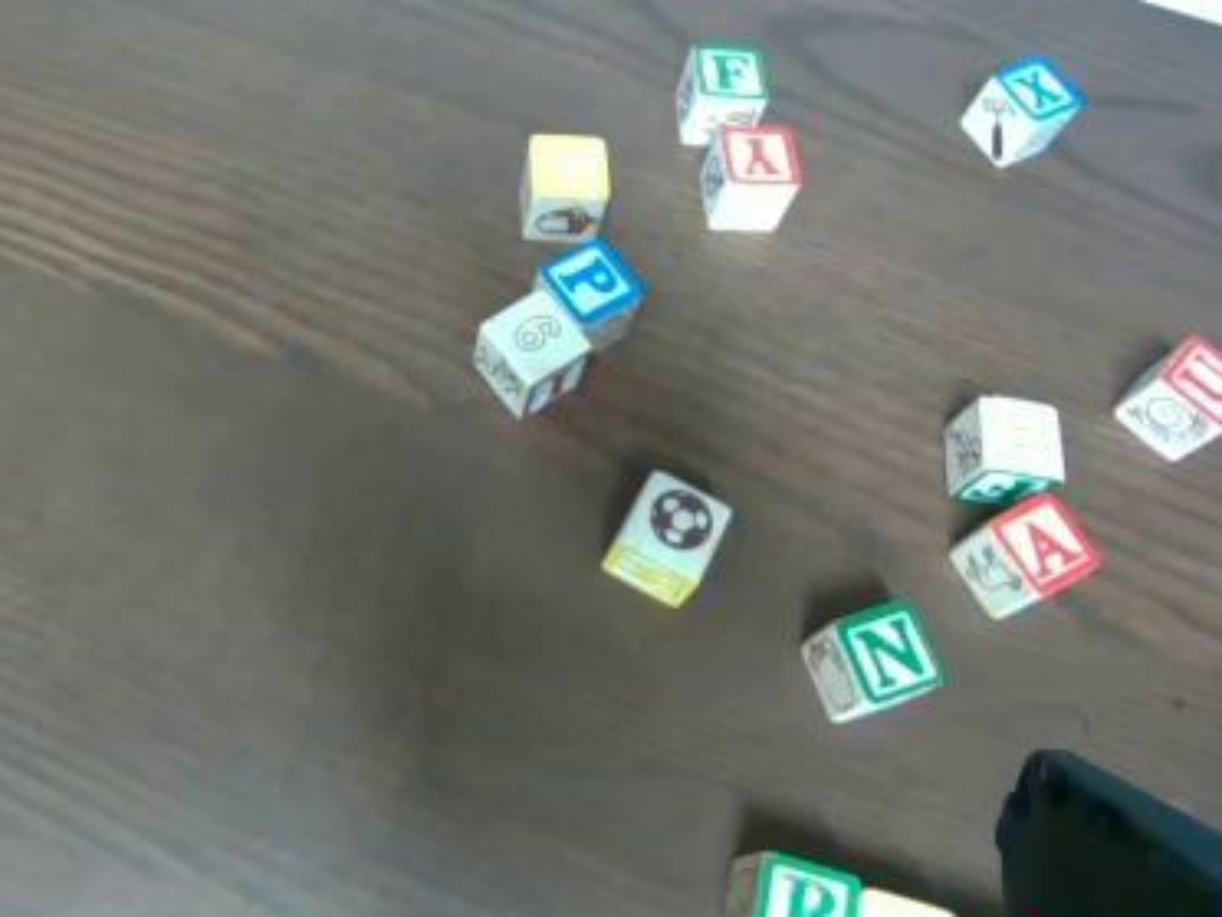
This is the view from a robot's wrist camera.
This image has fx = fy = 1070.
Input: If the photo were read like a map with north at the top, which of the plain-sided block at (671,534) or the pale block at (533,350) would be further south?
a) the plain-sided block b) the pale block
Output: a
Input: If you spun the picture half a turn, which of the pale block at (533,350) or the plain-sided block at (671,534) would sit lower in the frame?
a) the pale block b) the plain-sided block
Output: a
